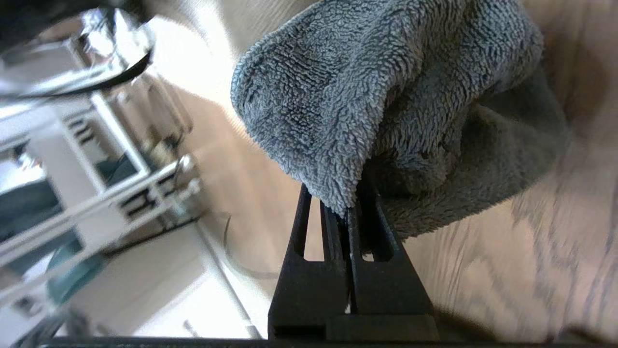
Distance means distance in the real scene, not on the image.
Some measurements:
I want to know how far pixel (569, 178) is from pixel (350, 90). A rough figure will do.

distance from pixel (569, 178) to pixel (350, 90) is roughly 195 millimeters

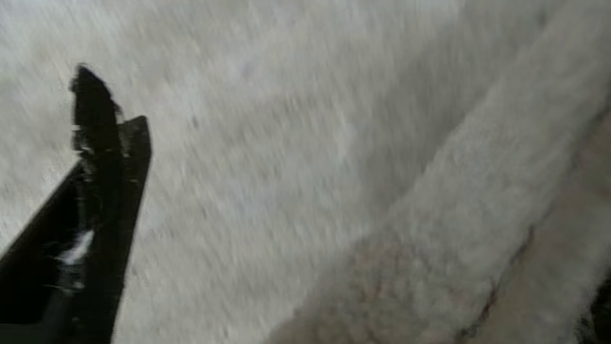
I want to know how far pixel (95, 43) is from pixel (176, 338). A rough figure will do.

distance from pixel (95, 43) to pixel (176, 338) is roughly 157 millimeters

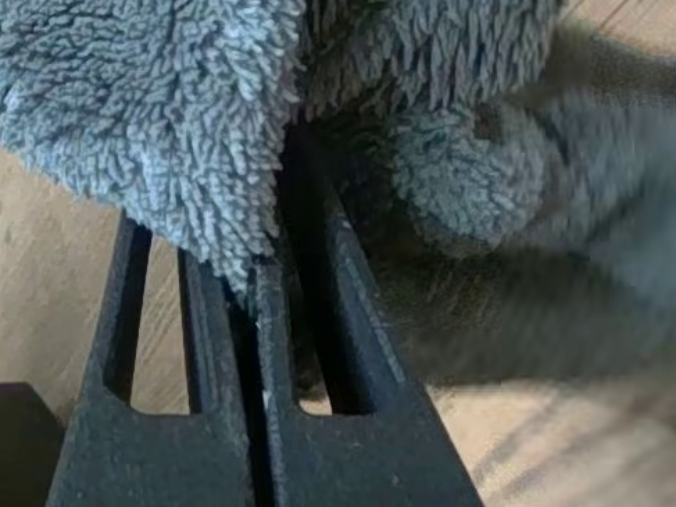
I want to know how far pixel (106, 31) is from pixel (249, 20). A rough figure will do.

distance from pixel (106, 31) to pixel (249, 20) is roughly 19 millimeters

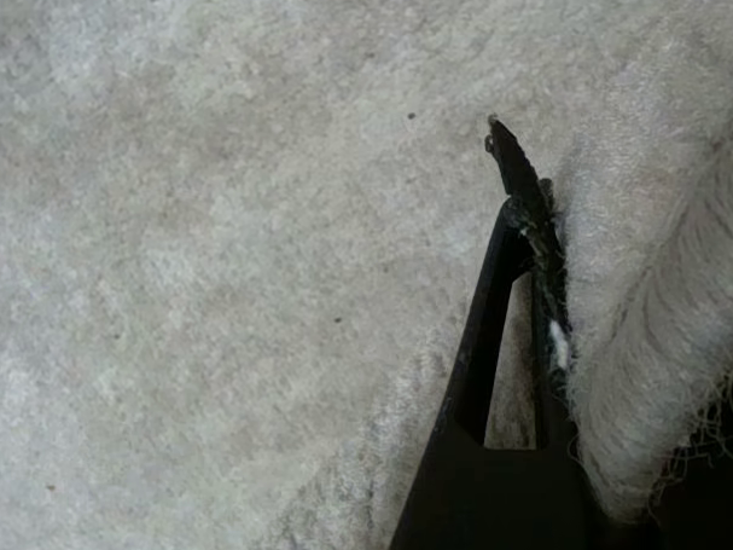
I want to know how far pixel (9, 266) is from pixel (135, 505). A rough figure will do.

distance from pixel (9, 266) to pixel (135, 505) is roughly 124 millimeters

